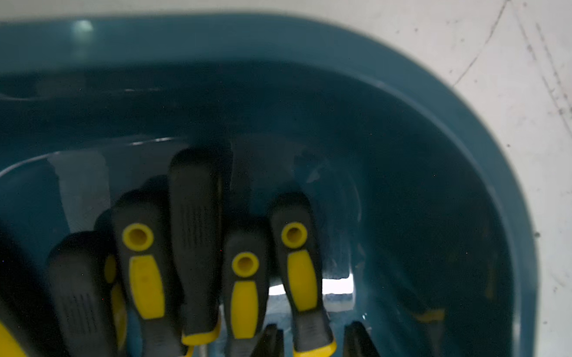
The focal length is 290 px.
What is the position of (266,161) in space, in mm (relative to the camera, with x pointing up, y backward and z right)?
(6, -104, -6)

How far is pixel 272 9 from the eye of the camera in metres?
0.098

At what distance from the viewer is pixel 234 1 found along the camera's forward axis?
0.097m

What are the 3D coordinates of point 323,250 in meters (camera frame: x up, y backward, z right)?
(-0.026, -0.113, 0.015)

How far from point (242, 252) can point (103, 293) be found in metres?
0.043

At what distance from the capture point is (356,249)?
11.3cm

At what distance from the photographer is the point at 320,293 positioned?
10.3 centimetres

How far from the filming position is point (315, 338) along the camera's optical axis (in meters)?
0.106

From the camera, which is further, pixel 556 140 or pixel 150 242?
pixel 556 140

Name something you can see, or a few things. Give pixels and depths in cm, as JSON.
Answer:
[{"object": "end file", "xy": [303, 277], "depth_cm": 10.0}]

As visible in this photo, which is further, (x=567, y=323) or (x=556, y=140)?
(x=567, y=323)

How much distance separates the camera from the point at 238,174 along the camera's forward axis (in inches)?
4.12

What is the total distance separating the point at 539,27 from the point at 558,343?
14.4 cm

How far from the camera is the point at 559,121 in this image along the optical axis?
0.368 ft

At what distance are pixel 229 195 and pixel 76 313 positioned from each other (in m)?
0.055

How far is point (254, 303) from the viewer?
100 mm

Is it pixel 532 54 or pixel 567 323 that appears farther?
pixel 567 323

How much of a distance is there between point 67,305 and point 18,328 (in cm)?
2.0
